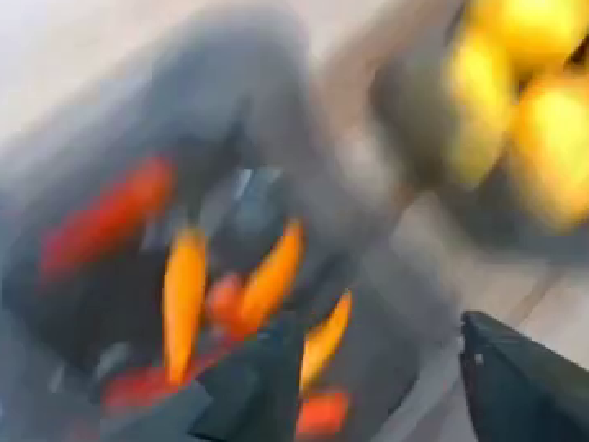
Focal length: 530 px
For the spot at column 102, row 339 versus the spot at column 529, row 58, closer to the camera is the spot at column 102, row 339.
Of the spot at column 35, row 418 and the spot at column 460, row 149, the camera is farther from the spot at column 460, row 149.
As far as I can tell, the spot at column 35, row 179 is twenty-two centimetres from the camera.
A straight line from the spot at column 102, row 339 to the spot at column 82, row 148 would be eight centimetres long.
Measured in 3D, the distance from the spot at column 44, row 439 to the spot at column 460, row 149 is twenty-one centimetres.
Taking depth into account, the spot at column 35, row 179 and the spot at column 35, row 418 are nine centimetres apart.
From where the picture was taken, the spot at column 44, row 439 is about twenty-one centimetres away.
